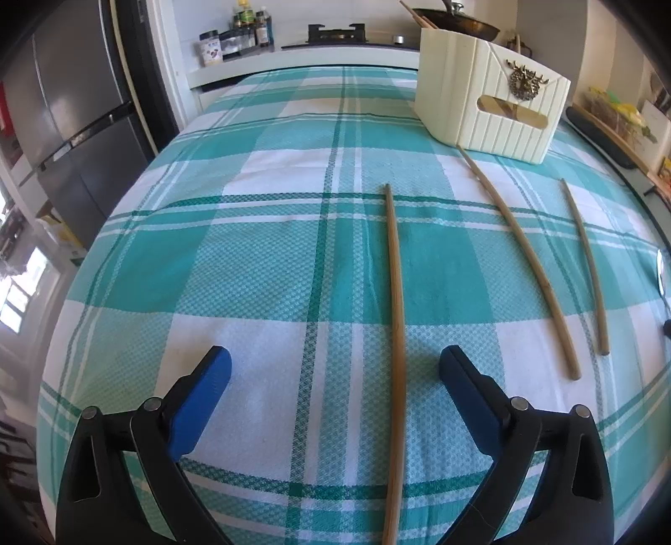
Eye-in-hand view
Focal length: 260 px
1. Is the cream ribbed utensil holder more distant from the camera than 90 millimetres? (Y/N)
If it isn't there, say "NOT_FOUND".
Y
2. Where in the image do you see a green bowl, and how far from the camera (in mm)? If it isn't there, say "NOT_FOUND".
NOT_FOUND
